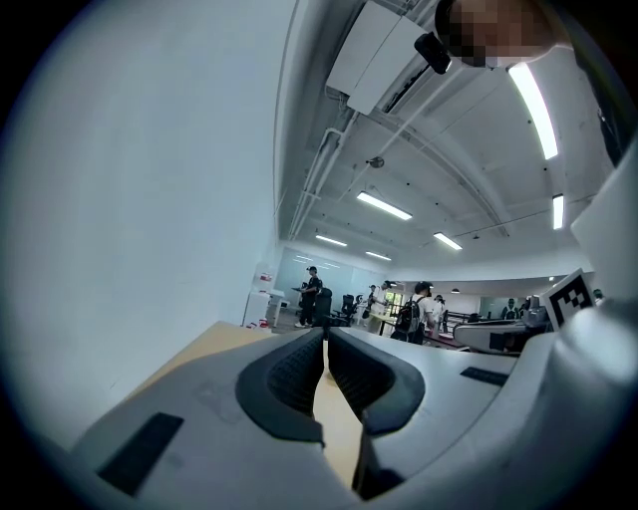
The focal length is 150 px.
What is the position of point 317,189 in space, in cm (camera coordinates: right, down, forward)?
(-6.3, -108.8, 239.7)

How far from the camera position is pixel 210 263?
0.642 m

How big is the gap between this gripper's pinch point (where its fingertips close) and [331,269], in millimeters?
4753

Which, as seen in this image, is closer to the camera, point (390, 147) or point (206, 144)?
point (206, 144)

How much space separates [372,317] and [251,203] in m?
3.638

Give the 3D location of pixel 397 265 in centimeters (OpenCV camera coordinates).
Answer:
(281.3, 39.8, 523.7)

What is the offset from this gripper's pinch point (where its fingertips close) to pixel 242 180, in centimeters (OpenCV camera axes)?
(-43.9, -46.1, 61.6)

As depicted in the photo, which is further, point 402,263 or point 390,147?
point 402,263

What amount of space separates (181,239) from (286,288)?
4.361 m

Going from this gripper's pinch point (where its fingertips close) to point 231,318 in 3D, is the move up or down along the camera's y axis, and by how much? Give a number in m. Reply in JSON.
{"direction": "down", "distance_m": 0.556}

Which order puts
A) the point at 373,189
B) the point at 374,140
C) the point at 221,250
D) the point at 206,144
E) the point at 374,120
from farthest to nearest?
the point at 373,189, the point at 374,140, the point at 374,120, the point at 221,250, the point at 206,144

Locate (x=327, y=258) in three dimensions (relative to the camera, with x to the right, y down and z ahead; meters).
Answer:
(0.200, 0.121, 4.854)

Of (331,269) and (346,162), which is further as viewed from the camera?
(331,269)

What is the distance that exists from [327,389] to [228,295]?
966 mm

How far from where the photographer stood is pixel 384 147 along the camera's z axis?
1493mm

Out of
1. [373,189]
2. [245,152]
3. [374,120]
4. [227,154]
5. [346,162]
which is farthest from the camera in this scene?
[373,189]

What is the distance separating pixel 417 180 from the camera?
8.217 ft

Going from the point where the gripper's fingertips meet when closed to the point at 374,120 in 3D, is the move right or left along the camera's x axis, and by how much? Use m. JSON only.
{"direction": "right", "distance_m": 0.679}

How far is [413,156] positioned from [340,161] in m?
1.311

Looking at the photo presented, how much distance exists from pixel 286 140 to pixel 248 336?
1874mm

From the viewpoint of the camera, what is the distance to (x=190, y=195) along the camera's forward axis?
361mm

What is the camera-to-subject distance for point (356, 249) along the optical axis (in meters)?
5.042

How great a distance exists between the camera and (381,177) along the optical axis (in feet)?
9.112

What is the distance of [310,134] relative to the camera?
81.91 inches

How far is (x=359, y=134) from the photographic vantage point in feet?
6.402

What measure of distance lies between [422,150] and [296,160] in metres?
2.214

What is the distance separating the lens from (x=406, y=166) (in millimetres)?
2293
